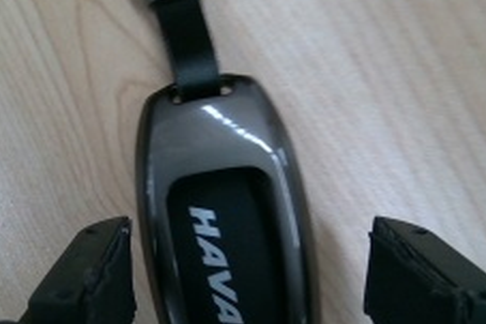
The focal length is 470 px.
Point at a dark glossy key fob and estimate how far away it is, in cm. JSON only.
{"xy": [223, 209], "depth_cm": 11.0}
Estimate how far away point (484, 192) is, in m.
0.124
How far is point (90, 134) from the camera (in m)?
0.129
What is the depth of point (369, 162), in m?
0.126
